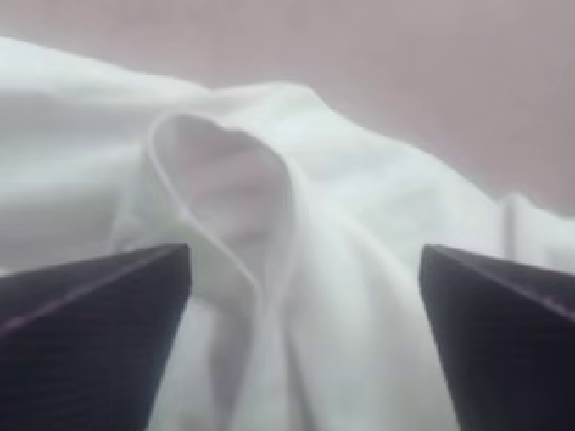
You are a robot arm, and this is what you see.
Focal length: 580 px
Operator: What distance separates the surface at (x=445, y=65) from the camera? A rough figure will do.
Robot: ~17 centimeters
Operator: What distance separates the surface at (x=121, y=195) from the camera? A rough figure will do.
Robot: ~14 centimeters
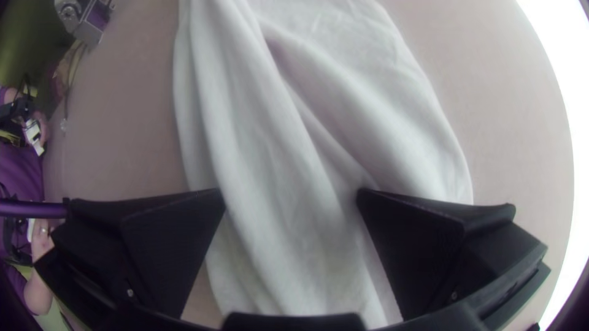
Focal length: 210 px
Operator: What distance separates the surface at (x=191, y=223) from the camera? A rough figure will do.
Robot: ~7 centimeters
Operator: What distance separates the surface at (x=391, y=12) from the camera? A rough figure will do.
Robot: ~11 centimeters
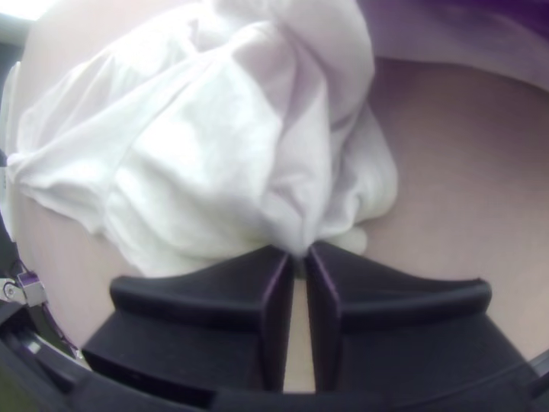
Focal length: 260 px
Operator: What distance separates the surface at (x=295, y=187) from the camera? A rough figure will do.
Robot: ~9 centimeters
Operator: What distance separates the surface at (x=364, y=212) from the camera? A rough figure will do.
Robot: ~12 centimeters
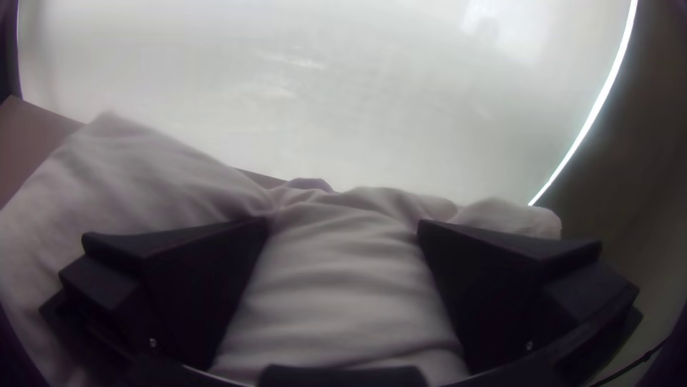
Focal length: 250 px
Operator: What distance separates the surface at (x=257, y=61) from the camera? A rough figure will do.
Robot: ~29 centimeters
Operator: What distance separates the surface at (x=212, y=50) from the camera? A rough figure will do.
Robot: ~28 centimeters
